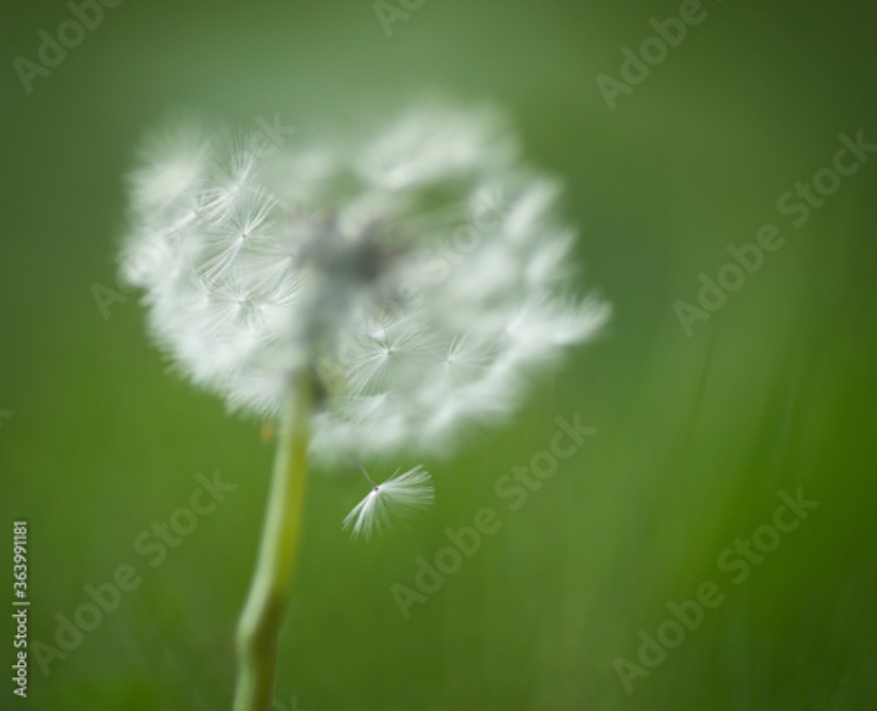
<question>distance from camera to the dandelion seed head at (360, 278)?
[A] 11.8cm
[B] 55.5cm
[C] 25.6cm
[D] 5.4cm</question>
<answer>A</answer>
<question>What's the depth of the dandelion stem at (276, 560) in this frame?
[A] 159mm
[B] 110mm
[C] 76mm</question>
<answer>B</answer>
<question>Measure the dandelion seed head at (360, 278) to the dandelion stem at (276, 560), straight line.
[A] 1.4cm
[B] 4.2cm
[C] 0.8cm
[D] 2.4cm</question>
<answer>D</answer>
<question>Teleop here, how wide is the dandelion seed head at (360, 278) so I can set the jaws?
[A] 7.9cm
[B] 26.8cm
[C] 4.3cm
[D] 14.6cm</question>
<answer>C</answer>
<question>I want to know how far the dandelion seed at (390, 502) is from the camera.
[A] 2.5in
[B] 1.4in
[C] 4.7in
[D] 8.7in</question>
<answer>C</answer>
